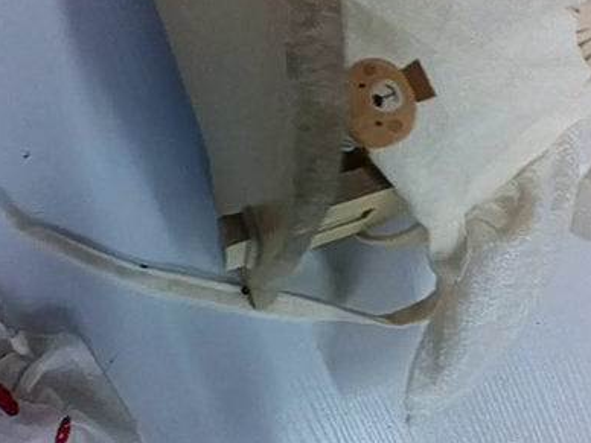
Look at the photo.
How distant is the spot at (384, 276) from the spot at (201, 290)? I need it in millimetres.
89
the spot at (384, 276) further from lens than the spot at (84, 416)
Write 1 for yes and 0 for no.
1
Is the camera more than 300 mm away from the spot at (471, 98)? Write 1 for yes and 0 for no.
0
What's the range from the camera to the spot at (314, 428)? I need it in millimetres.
227
